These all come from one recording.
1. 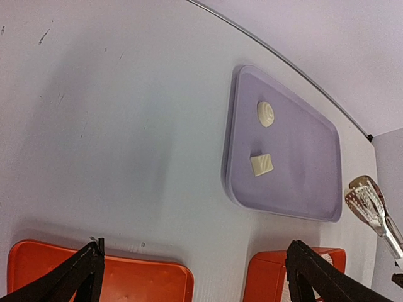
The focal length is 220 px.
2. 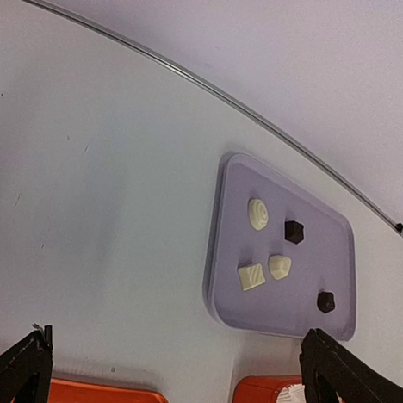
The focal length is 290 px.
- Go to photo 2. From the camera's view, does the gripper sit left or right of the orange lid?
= right
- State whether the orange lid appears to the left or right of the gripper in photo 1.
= left
